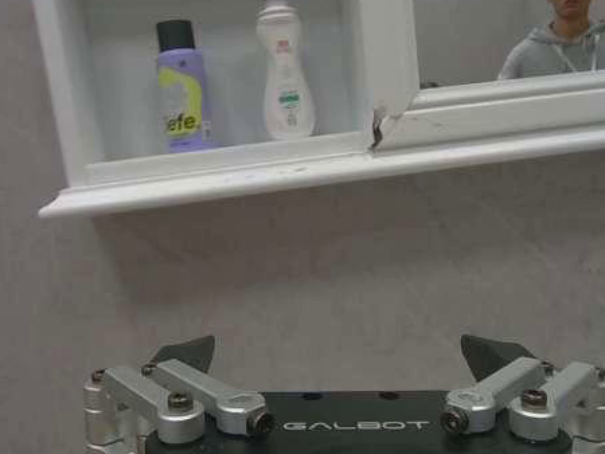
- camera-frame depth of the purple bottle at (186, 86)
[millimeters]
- around 186 mm
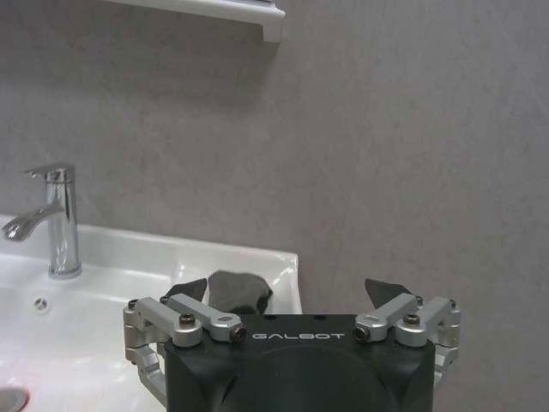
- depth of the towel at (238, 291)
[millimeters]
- around 489 mm
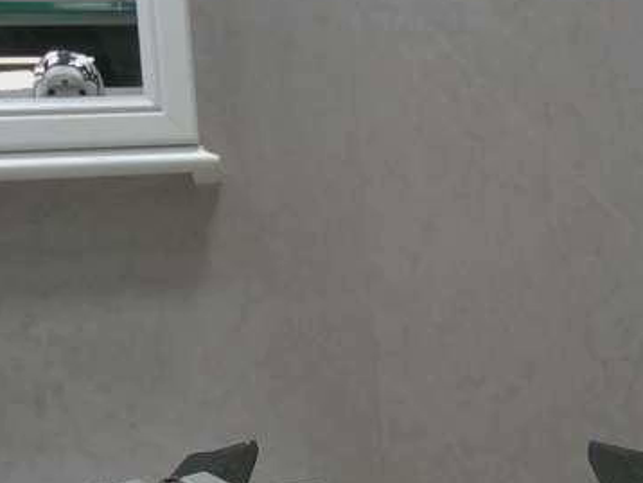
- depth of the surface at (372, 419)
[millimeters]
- around 835 mm
